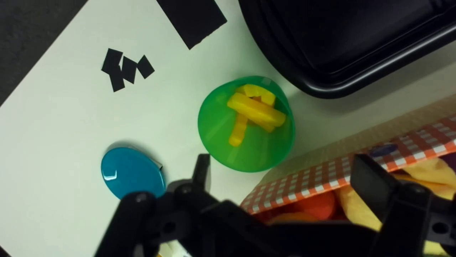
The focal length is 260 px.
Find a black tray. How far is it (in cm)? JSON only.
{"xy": [335, 43], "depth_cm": 23.4}
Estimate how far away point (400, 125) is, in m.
0.23
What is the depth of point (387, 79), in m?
0.24
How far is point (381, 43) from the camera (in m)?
0.23
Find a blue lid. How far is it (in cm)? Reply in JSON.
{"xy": [130, 171], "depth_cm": 35.9}
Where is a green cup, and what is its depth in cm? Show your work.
Location: (263, 149)
Edge pixels: (230, 81), (262, 170)
Apparent size = sqrt((262 - 230)**2 + (170 - 81)**2) = 95 px
True size ~ 8.2 cm
Depth = focal length * true size / apparent size = 260 * 8.2 / 95 = 22.4 cm
